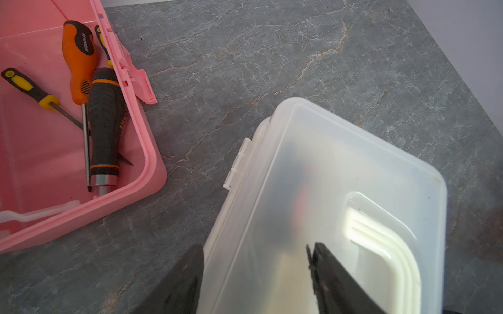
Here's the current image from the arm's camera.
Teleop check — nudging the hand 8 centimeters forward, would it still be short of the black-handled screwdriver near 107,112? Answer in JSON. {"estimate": true}
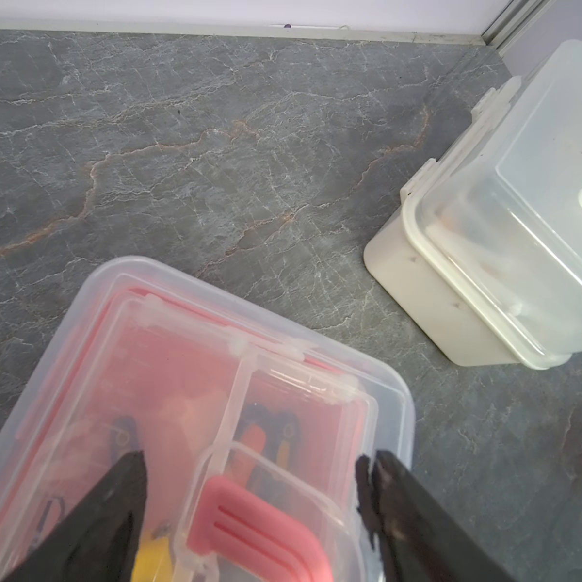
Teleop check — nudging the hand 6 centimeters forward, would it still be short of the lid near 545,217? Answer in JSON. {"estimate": true}
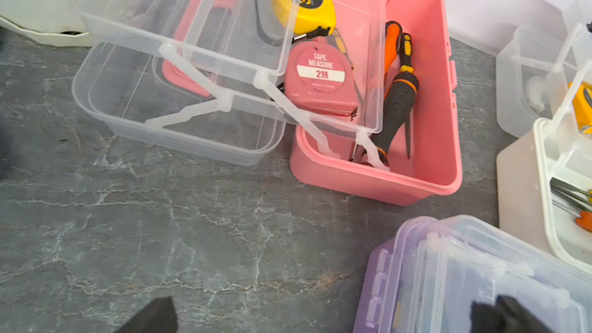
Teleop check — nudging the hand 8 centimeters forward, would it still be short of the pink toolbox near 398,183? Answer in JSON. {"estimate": true}
